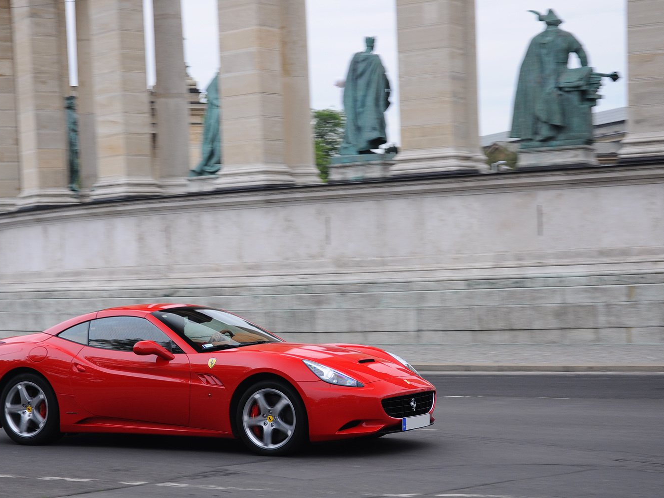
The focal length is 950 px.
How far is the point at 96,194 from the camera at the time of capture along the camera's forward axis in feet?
82.0

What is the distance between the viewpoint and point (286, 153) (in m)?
24.0

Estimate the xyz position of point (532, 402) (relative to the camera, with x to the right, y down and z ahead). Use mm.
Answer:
(2408, 1837, 11453)

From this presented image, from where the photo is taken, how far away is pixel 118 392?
8.70 meters

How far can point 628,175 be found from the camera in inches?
717

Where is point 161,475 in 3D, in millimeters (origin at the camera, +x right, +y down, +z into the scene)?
(-1337, 1777, 7456)

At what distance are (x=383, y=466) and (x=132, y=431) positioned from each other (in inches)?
98.0

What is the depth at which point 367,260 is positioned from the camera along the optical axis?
20.5 meters

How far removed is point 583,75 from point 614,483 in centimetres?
1431

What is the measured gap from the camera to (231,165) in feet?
74.0

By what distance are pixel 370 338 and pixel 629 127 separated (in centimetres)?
663

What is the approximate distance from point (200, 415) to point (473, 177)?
1215 cm

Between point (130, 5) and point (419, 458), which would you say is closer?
point (419, 458)

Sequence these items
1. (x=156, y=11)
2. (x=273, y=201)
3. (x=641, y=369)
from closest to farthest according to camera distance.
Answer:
1. (x=641, y=369)
2. (x=273, y=201)
3. (x=156, y=11)

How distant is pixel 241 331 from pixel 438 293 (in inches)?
418

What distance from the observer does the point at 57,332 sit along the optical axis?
939 centimetres

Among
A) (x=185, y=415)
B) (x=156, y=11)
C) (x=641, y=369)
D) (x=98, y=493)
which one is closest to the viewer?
(x=98, y=493)

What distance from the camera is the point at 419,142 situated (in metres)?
20.4

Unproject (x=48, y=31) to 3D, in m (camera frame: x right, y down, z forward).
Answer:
(-8.16, -6.26, 27.31)

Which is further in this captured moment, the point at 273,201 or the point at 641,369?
the point at 273,201

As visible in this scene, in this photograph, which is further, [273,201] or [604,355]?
[273,201]

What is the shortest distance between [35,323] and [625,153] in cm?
1528

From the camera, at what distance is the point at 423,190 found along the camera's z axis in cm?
1989
